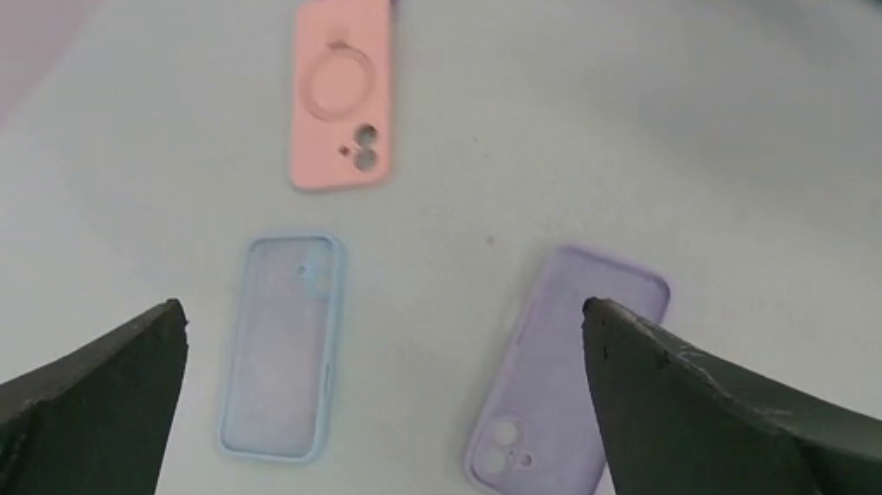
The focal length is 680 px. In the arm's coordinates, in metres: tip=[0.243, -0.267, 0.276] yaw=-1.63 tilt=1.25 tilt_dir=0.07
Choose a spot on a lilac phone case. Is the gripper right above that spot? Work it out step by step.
Lilac phone case: at (536, 449)
Spot straight below the gripper: (557, 424)
Offset right in the image ~ -0.013 m
Offset up in the image ~ -0.013 m
Image right, in the arm's axes = (cos(yaw), sin(yaw)) = (cos(-1.63), sin(-1.63)) = (-0.059, -0.998)
Image up, in the arm's axes = (-sin(yaw), cos(yaw)) = (0.998, -0.059)
Move = offset right * image right + offset up * image up = -0.013 * (-0.059, -0.998) + (-0.013) * (0.998, -0.059) = (-0.012, 0.014) m
Goal = tip + move = (0.243, -0.267) + (-0.012, 0.014) = (0.231, -0.253) m
Length of the move = sqrt((-0.012)**2 + 0.014**2) = 0.018 m
Lined up (within 0.02 m)? 0.018 < 0.02, so yes
